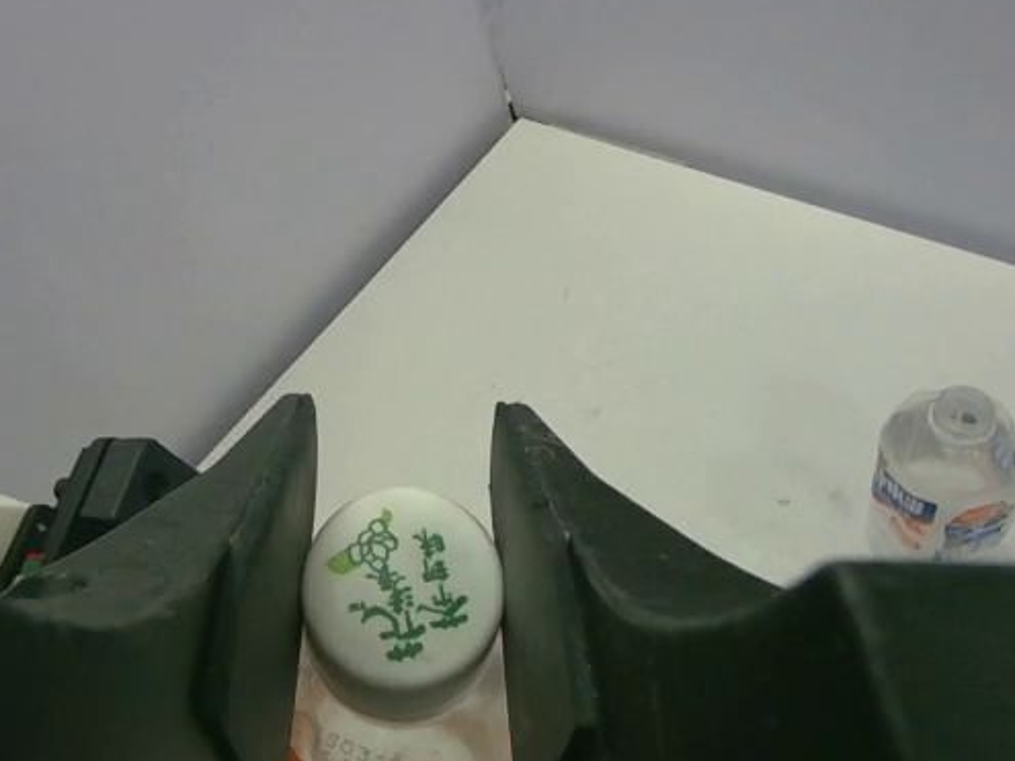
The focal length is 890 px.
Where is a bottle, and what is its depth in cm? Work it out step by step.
Location: (398, 694)
Endpoints: (306, 642), (497, 642)
Span in pixels = 497 - 306 = 191 px
Actual span ~ 2.5 cm
Distance from the camera = focal length * actual span / span in pixels = 890 * 2.5 / 191 = 11.6 cm
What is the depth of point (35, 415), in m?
0.698
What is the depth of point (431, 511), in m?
0.127
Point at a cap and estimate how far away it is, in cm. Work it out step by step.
Location: (398, 589)
Endpoints: (401, 489), (401, 718)
Span in pixels = 718 - 489 = 229 px
Actual span ~ 3.0 cm
Distance from the camera = focal length * actual span / span in pixels = 890 * 3.0 / 229 = 11.7 cm
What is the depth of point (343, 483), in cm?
77.1
